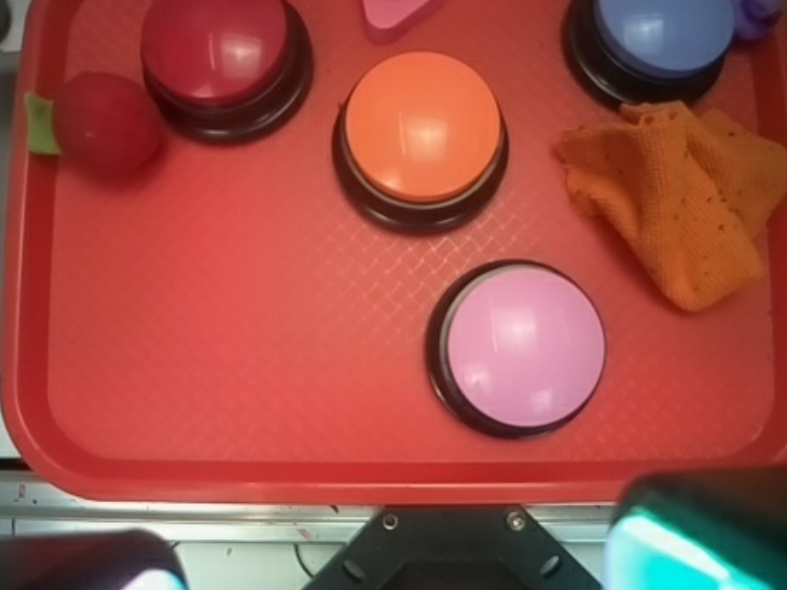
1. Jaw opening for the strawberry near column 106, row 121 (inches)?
1.8 in
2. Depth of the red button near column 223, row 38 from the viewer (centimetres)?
25.8 cm
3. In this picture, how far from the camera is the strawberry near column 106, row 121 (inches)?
9.9 in
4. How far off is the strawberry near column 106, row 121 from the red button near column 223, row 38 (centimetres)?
6.6 cm
